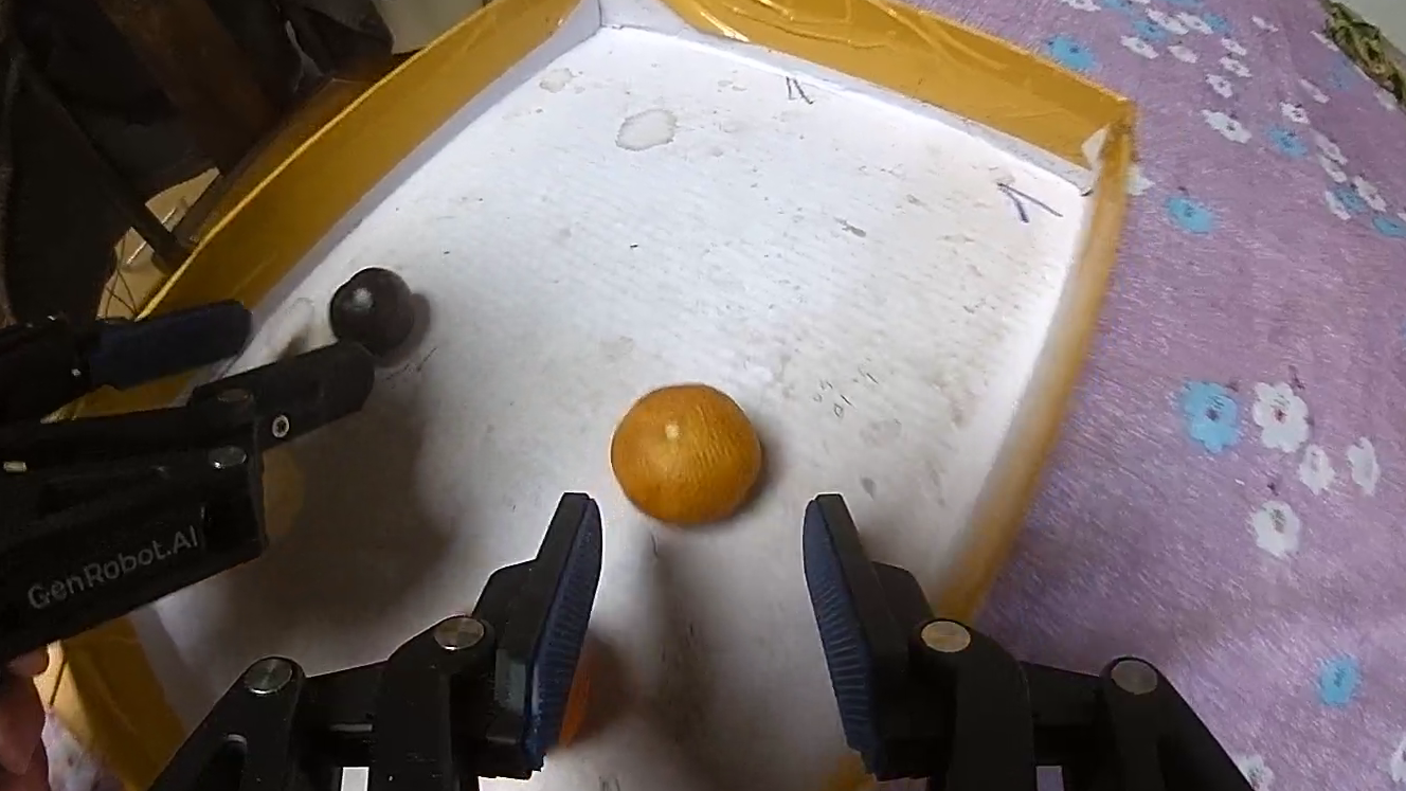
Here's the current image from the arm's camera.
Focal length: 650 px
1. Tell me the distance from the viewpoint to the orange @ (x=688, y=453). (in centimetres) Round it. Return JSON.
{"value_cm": 13}
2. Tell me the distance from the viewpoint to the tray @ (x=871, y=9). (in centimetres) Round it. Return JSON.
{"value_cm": 20}
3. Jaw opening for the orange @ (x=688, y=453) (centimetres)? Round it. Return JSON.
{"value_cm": 3}
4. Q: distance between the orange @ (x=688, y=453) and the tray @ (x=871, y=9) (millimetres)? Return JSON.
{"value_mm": 166}
